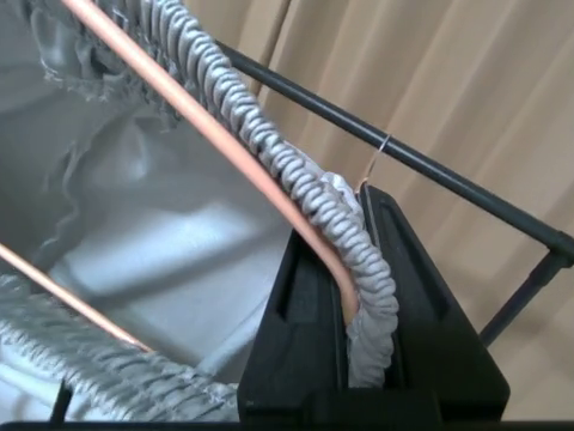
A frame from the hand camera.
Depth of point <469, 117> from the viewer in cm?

65.4 centimeters

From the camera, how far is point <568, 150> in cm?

60.6 centimeters

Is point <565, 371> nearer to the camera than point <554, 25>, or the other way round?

point <554, 25>

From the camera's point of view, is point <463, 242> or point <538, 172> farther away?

point <463, 242>

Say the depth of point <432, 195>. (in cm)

73.7 centimeters

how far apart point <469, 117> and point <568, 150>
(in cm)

16.7 centimeters

